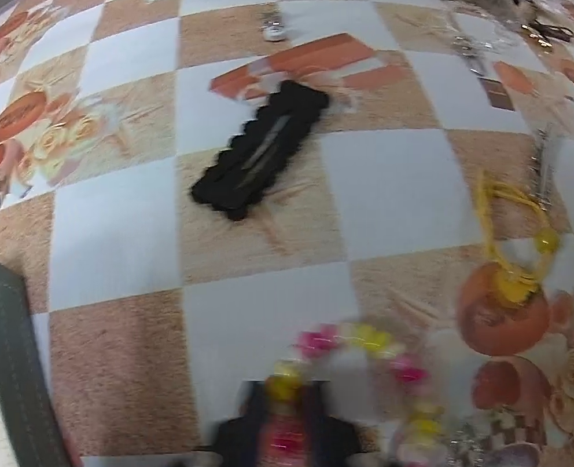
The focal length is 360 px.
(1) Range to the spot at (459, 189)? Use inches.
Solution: 6.1 in
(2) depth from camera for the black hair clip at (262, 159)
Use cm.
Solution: 15.3 cm
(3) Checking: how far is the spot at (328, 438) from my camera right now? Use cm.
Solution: 7.9 cm
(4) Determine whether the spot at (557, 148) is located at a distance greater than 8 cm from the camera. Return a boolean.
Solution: True
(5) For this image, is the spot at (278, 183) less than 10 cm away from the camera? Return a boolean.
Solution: False
